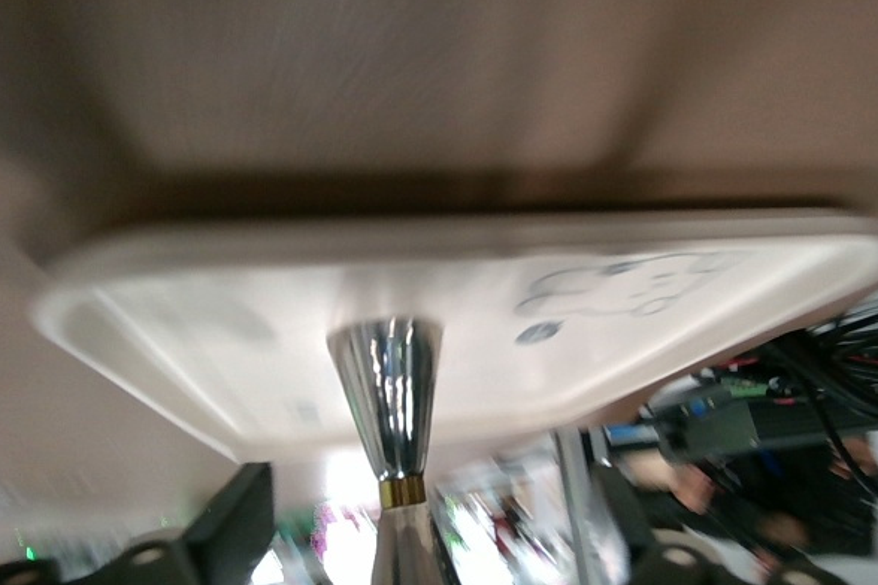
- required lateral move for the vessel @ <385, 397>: left
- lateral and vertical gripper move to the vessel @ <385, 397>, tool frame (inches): left: 0.7 and up: 0.8
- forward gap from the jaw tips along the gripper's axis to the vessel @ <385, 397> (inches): 1.3
